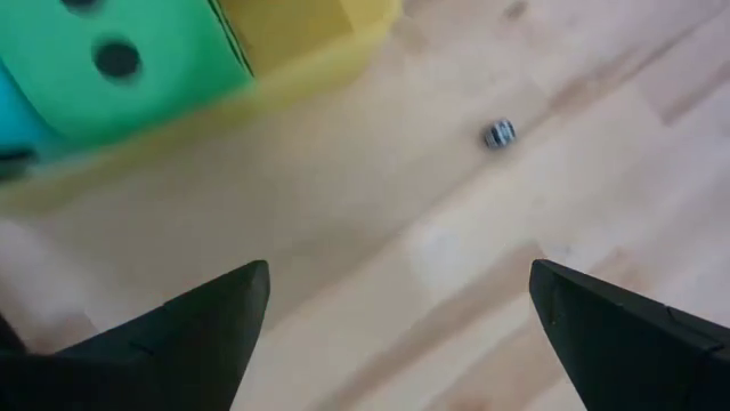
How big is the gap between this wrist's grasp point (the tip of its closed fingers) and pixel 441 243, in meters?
0.131

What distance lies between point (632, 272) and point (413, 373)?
165mm

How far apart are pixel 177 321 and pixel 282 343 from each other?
165 mm

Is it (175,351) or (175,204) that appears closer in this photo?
(175,351)

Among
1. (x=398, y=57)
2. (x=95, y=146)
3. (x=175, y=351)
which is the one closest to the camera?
(x=175, y=351)

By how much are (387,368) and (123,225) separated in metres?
0.179

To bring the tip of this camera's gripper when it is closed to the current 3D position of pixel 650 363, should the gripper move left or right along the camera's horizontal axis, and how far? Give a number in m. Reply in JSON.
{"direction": "right", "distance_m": 0.042}

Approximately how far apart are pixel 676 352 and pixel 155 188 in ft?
0.782

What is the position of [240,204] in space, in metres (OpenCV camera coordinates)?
(-0.077, -0.002, 0.222)

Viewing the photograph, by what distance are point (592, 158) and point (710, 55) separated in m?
0.121

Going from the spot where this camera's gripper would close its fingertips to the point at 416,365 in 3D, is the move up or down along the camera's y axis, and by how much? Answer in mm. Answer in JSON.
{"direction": "down", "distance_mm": 79}

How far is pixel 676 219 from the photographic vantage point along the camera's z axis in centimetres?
25.5

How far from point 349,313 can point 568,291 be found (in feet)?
0.515

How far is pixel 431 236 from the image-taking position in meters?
0.235

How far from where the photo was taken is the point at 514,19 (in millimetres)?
248

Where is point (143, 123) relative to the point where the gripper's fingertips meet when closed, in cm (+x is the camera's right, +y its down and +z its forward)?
(-10.3, -5.4, 4.1)

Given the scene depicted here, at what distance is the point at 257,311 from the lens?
0.098 meters

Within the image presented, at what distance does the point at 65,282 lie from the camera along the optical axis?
209 millimetres

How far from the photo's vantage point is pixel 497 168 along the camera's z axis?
24.2cm

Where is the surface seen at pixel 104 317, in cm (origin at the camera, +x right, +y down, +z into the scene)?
(-15.2, 6.3, 21.0)

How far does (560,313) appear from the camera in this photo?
0.302 feet

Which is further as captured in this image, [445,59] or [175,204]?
[445,59]

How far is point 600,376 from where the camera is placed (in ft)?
0.260

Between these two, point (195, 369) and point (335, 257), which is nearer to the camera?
point (195, 369)

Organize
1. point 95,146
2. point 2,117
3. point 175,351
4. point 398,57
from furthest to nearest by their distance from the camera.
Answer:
point 398,57, point 95,146, point 2,117, point 175,351

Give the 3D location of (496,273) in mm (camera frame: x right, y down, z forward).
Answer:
(83, 42, 239)

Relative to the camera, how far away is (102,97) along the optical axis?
139mm
